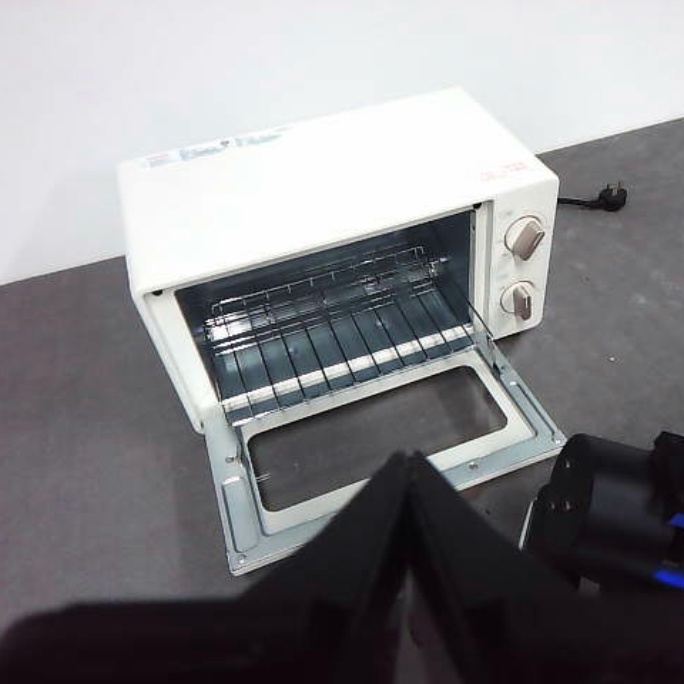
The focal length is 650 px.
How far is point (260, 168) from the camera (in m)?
0.58
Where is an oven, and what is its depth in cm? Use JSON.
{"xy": [327, 171], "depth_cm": 57.6}
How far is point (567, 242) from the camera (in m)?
0.82
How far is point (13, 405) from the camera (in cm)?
67.7
